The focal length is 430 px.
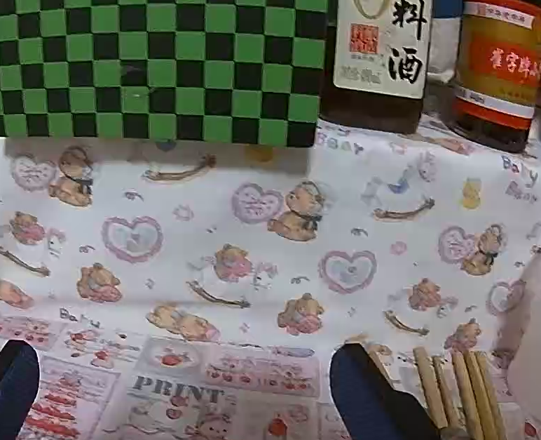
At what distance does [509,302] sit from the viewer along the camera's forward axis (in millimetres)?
283

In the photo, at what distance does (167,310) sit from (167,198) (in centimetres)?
8.0

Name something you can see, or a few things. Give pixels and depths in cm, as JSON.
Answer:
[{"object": "chopsticks", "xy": [464, 394], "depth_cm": 25.4}, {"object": "green checkered board", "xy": [148, 15], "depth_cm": 17.1}]

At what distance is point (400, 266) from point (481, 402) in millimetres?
109

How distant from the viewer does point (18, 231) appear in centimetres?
23.7

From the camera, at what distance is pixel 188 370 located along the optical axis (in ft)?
0.831

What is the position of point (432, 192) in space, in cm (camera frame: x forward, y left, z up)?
(24.3, -9.7, 1.6)

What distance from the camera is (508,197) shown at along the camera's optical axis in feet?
0.809

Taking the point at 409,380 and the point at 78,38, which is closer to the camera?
the point at 78,38

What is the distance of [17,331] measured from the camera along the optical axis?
0.252 m

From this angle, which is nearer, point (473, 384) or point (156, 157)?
point (156, 157)

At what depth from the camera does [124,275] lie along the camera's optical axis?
25.4 cm

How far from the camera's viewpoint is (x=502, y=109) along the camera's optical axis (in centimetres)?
25.3

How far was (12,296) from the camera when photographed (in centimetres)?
25.8

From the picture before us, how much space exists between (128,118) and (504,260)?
25.4 centimetres

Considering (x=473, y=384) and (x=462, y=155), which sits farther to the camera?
(x=473, y=384)

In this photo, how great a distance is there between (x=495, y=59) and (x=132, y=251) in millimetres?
264

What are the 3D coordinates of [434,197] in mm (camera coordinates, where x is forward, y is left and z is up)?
(244, -99, 13)
